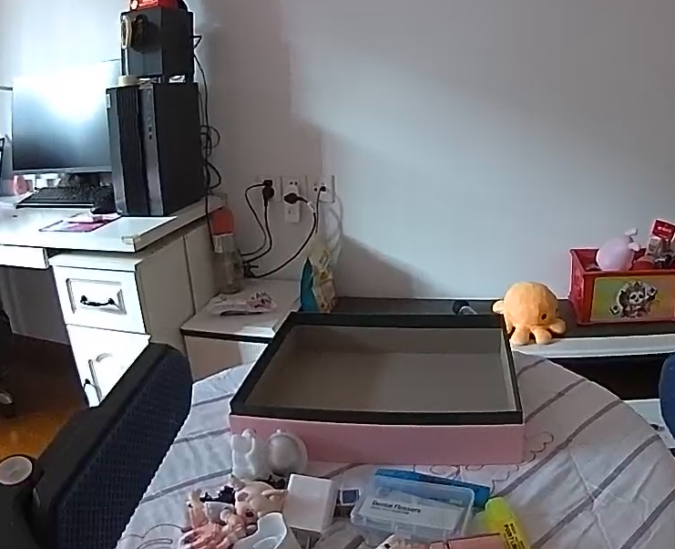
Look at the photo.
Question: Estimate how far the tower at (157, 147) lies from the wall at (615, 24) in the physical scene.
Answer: 1.35 m

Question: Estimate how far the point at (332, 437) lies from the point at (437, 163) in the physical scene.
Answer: 1.23 m

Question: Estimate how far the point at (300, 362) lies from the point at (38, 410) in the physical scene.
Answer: 1.61 m

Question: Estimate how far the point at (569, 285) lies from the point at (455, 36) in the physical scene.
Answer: 0.83 m

